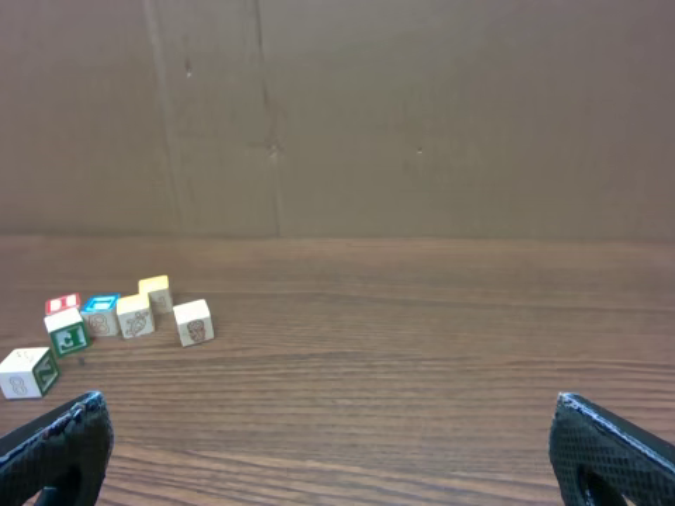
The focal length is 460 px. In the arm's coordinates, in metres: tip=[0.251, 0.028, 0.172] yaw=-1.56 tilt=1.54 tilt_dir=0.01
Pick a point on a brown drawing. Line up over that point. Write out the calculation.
Brown drawing: pixel (196, 325)
Where the gripper would land: below the image
Offset right in the image ≈ -0.134 m
Offset up in the image ≈ 0.281 m
Image right, in the arm's axes = (cos(yaw), sin(yaw)) = (cos(-1.56), sin(-1.56)) = (0.011, -1.000)
Image up, in the arm's axes = (-sin(yaw), cos(yaw)) = (1.000, 0.011)
Move = offset right × image right + offset up × image up = -0.134 × (0.011, -1.000) + 0.281 × (1.000, 0.011) = (0.280, 0.137) m
Target = tip + move = (0.251, 0.028) + (0.280, 0.137) = (0.531, 0.165) m
Length of the move = √(0.280² + 0.137²) = 0.312 m
Already lined up (within 0.02 m)? 0.312 ≥ 0.02, so no
